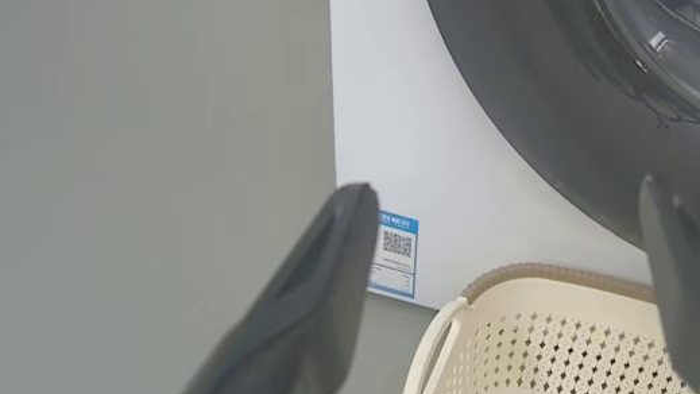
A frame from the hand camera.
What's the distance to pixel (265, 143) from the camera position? 82.1 cm
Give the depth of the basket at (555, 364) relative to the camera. 56.6 cm
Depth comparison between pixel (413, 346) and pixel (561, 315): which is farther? pixel (413, 346)
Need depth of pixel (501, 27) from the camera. 36.7 cm
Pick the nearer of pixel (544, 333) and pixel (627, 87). pixel (627, 87)
